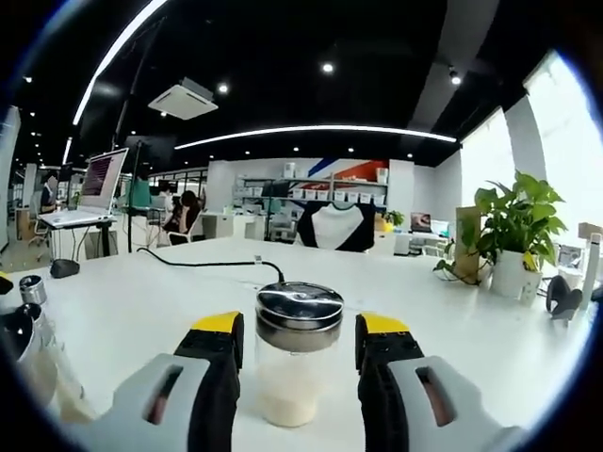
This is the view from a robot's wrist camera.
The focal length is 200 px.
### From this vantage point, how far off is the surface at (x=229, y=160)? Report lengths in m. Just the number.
5.33

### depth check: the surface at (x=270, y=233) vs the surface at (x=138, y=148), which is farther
surface at (x=270, y=233)

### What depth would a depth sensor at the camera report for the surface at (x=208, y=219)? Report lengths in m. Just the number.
3.51

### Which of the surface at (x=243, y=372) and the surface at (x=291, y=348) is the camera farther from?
surface at (x=243, y=372)

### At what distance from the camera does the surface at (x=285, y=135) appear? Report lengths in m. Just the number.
4.62

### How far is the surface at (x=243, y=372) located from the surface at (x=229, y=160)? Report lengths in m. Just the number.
5.90

